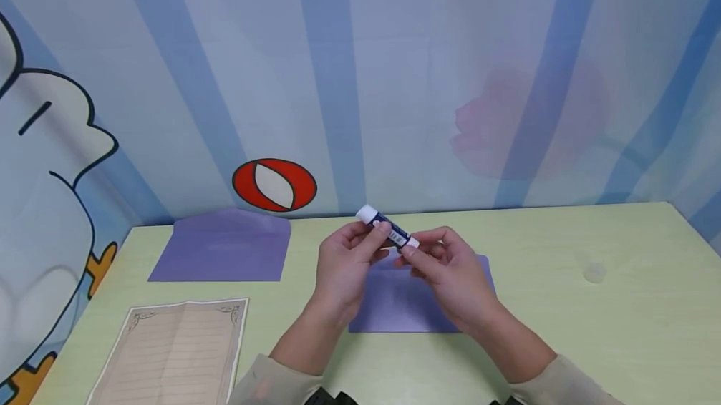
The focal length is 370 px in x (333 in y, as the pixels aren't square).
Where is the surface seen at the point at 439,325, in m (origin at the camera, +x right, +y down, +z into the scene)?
(0.111, 0.191, 0.527)

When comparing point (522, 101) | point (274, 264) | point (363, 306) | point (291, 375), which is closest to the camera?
point (291, 375)

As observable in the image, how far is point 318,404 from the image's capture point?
38.8 centimetres

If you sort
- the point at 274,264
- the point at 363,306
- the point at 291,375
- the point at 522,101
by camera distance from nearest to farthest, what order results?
the point at 291,375
the point at 522,101
the point at 363,306
the point at 274,264

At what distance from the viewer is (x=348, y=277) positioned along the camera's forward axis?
1.370ft

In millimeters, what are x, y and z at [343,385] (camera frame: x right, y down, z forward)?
(-21, 256, 483)

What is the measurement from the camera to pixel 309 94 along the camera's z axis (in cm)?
49.7

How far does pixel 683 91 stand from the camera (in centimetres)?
49.4

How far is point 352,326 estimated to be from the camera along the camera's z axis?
0.542 metres

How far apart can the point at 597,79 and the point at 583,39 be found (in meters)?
0.071

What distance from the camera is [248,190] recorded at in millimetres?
647

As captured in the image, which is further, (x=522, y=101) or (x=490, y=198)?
(x=490, y=198)

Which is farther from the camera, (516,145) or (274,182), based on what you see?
(274,182)

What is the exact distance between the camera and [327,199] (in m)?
0.669

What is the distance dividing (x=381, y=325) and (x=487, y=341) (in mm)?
165

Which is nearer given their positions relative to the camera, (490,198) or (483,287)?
(483,287)

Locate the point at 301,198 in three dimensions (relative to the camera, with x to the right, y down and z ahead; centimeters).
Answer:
(-10.6, -0.9, 66.8)

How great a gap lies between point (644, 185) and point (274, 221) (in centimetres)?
66.0

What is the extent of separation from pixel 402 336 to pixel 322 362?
0.151 metres

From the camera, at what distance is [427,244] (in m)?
0.497

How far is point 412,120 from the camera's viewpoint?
0.544 m

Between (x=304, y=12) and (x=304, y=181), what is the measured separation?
0.301 m

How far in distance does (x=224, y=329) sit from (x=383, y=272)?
0.817 ft
